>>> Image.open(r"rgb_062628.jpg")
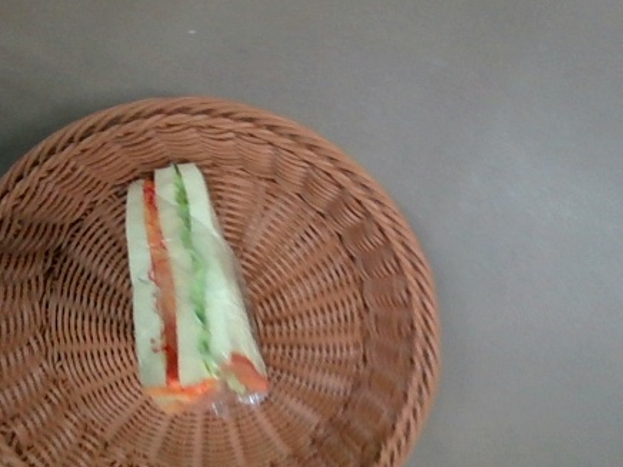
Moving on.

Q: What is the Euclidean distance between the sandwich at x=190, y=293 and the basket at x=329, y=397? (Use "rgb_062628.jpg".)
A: Approximately 149 mm.
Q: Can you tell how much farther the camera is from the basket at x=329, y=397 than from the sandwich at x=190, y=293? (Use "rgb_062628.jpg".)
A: Approximately 101 mm.
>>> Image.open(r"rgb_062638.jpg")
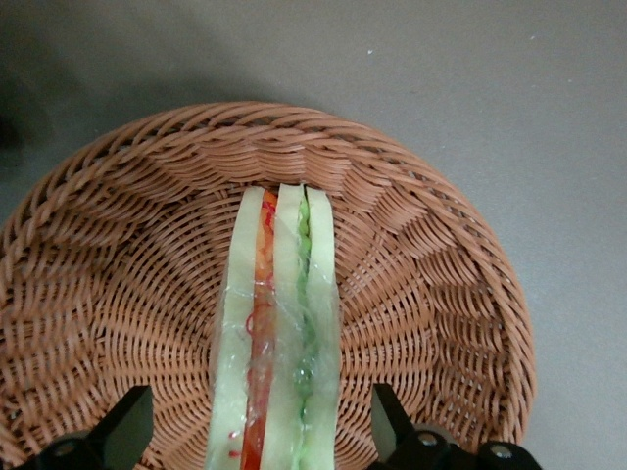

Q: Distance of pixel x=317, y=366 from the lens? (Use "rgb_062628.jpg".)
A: Approximately 366 mm.
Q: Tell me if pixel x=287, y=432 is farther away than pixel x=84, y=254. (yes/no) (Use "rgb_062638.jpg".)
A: No.
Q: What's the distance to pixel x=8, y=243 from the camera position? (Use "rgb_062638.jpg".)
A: Approximately 179 mm.
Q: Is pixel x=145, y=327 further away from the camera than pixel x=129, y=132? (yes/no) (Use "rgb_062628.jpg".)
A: No.
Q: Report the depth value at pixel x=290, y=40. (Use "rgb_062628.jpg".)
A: Approximately 354 mm.
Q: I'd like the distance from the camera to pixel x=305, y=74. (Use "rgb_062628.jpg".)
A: Approximately 358 mm.
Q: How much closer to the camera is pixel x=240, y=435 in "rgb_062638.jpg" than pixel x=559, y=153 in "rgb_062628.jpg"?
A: 242 mm.
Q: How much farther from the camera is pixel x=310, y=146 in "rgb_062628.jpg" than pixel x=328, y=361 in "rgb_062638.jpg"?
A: 159 mm.
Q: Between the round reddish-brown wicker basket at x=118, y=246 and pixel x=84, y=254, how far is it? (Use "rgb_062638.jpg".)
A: Approximately 18 mm.
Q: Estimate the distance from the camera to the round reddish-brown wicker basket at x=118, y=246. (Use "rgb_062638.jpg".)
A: Approximately 223 mm.
